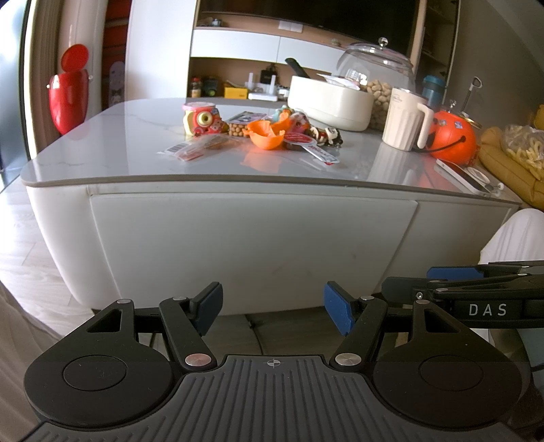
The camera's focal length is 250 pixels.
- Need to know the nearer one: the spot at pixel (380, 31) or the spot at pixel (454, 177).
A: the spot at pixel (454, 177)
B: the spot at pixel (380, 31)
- A
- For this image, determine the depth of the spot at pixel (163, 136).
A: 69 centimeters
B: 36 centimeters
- B
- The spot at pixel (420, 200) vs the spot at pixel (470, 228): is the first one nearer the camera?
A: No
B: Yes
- B
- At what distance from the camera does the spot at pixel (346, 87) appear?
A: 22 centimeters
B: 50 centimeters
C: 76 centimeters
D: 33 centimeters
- B
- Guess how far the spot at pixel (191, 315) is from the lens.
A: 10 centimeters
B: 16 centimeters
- A
